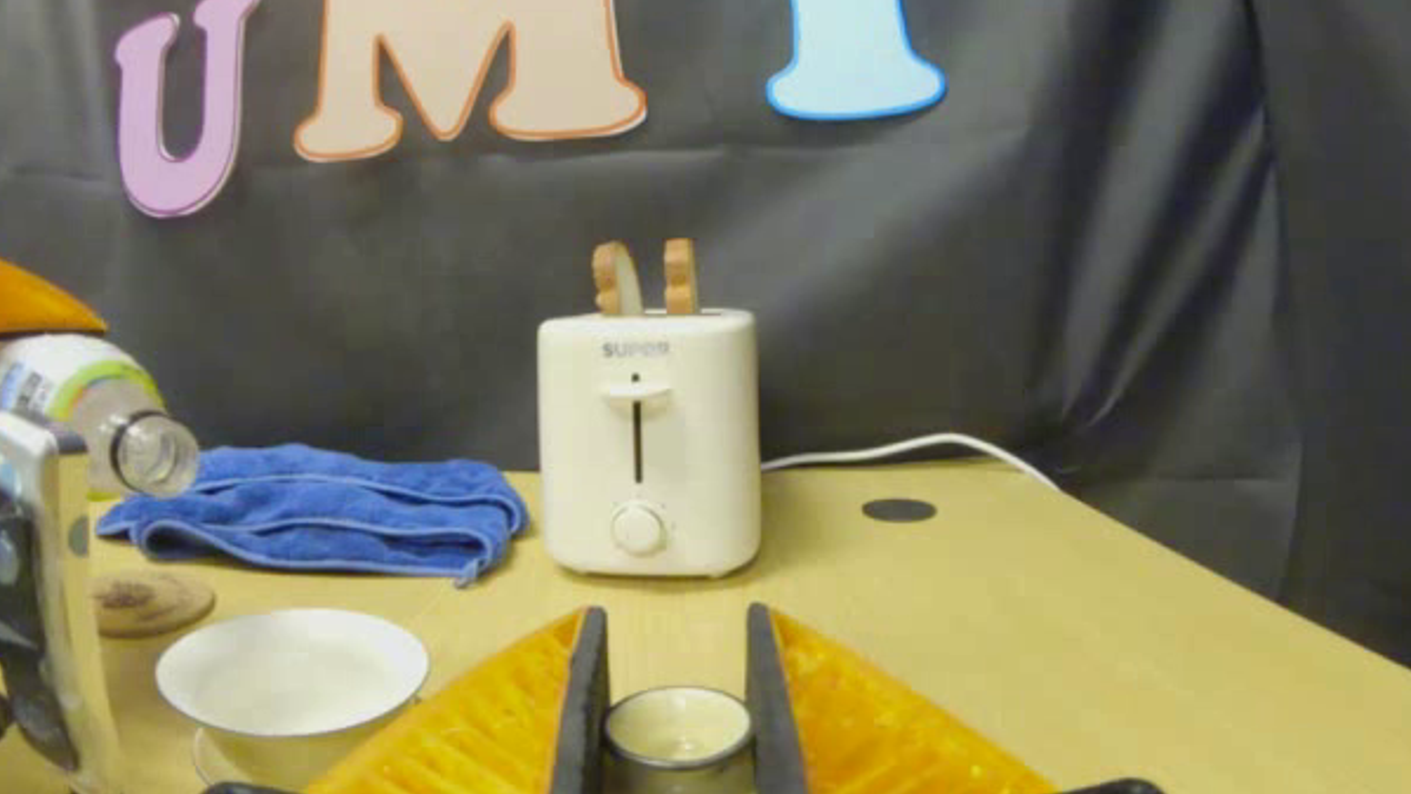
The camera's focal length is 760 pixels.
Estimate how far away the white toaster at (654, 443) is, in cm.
44.1
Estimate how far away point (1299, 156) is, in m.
0.53
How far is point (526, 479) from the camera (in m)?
0.69
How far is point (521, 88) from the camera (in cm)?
72.4
